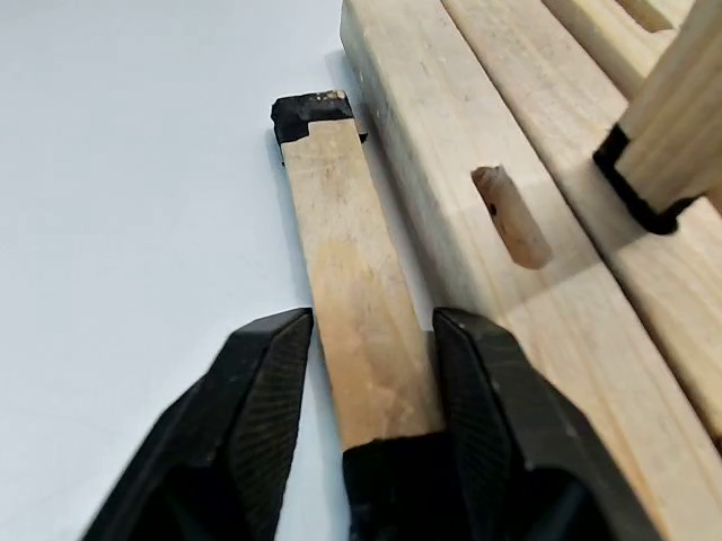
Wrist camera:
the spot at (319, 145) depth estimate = 118 millimeters
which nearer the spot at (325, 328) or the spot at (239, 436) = the spot at (239, 436)
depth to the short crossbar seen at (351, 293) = 95 millimeters
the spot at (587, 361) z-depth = 77 millimeters
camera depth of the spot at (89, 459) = 91 millimeters
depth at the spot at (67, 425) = 94 millimeters
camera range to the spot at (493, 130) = 106 millimeters
